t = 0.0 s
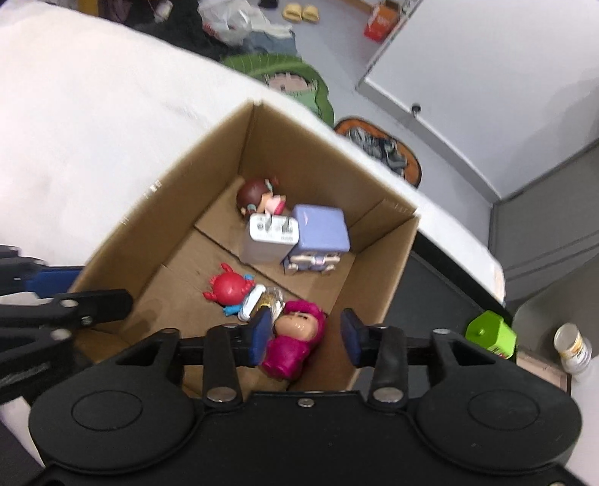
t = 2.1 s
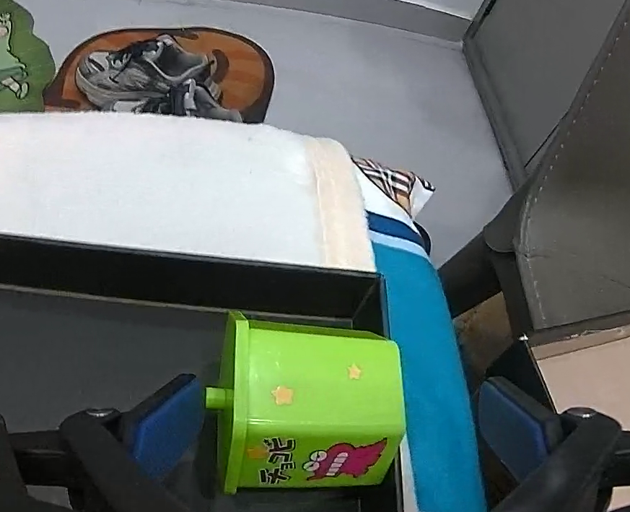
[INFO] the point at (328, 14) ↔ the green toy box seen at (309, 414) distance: 122.7 cm.
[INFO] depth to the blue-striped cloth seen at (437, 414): 20.7 cm.
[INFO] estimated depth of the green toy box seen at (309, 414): 13.4 cm.
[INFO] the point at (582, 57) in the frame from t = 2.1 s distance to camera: 84.9 cm.
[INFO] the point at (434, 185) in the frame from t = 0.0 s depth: 115.1 cm.
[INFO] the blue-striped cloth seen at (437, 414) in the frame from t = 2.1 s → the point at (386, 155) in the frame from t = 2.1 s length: 84.8 cm.
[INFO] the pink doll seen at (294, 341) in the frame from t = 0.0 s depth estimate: 20.4 cm.
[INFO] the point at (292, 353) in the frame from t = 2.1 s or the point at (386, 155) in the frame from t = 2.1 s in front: The point at (292, 353) in the frame from t = 2.1 s.
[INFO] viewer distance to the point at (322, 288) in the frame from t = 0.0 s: 25.7 cm.
